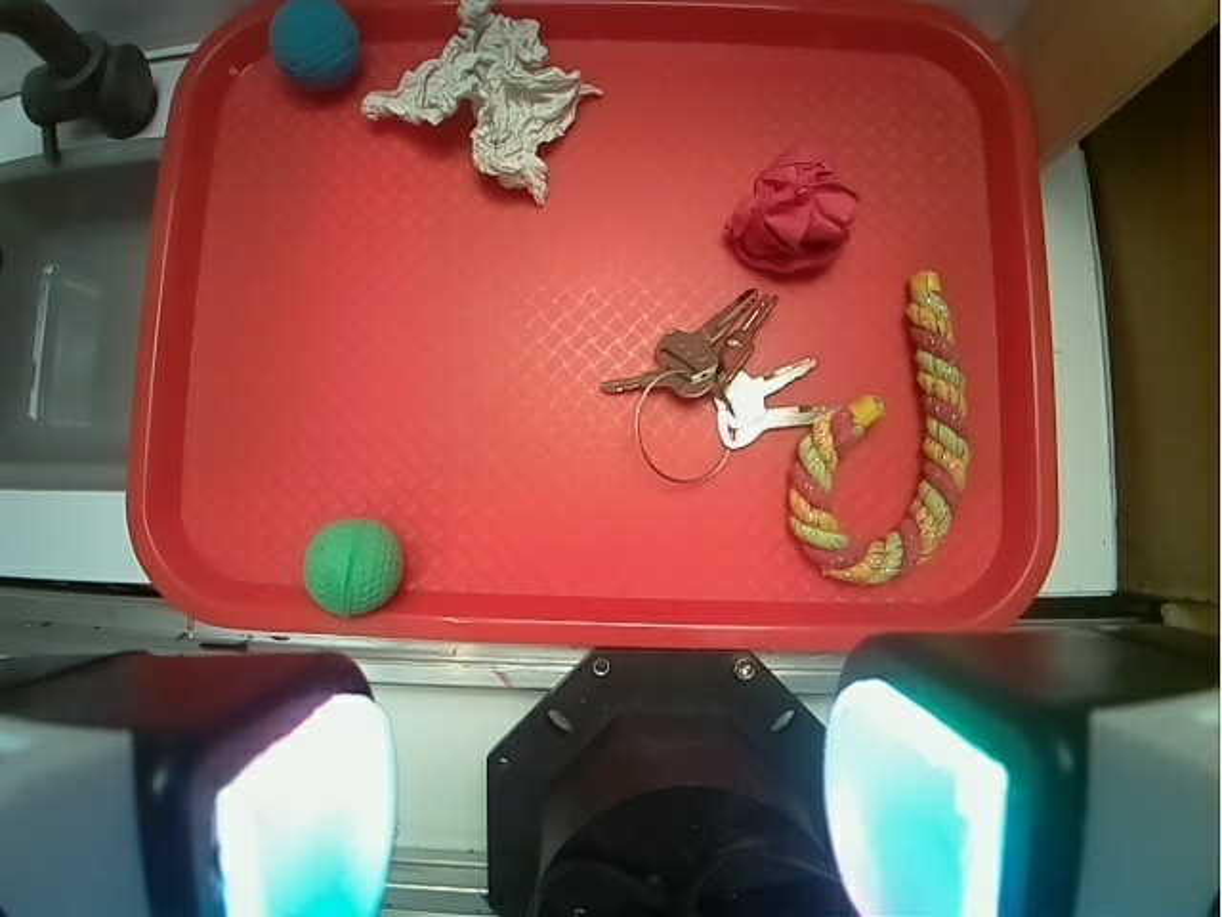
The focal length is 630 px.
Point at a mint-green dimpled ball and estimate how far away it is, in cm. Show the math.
Pixel: (354, 566)
Opposite edges: (304, 569), (403, 569)
Apparent size = 403 − 304 = 99 px
Real size ≈ 3.7 cm
Depth = focal length × real size ÷ apparent size = 630 × 3.7 ÷ 99 = 23.5 cm
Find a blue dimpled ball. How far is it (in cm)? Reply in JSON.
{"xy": [316, 41], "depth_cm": 26.3}
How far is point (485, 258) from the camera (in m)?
0.28
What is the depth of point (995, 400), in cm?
27.0
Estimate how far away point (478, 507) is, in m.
0.27
